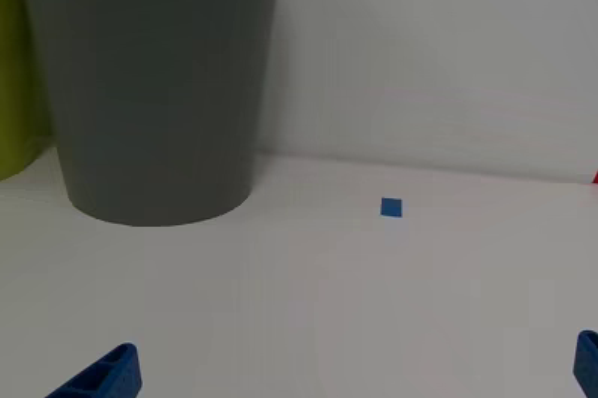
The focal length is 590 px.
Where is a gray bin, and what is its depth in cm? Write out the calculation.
Pixel: (154, 60)
Opposite edges: (41, 59), (262, 81)
Size in the image = √((262 − 41)² + (81 − 59)²) = 222 px
True size ≈ 16.1 cm
Depth = focal length × true size / size in the image = 590 × 16.1 / 222 = 42.8 cm
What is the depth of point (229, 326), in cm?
35.9
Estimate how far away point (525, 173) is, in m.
0.641
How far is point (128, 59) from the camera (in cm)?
39.9
